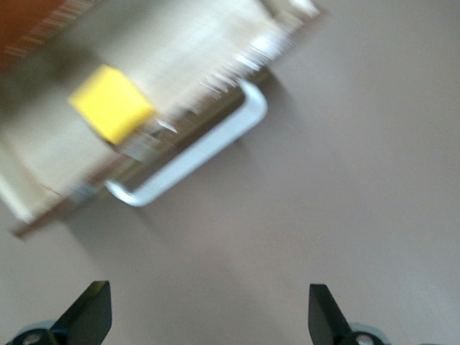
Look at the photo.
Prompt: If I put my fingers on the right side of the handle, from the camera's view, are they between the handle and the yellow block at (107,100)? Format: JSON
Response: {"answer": "no"}

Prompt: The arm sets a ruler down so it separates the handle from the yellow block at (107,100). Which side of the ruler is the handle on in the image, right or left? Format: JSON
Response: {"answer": "right"}

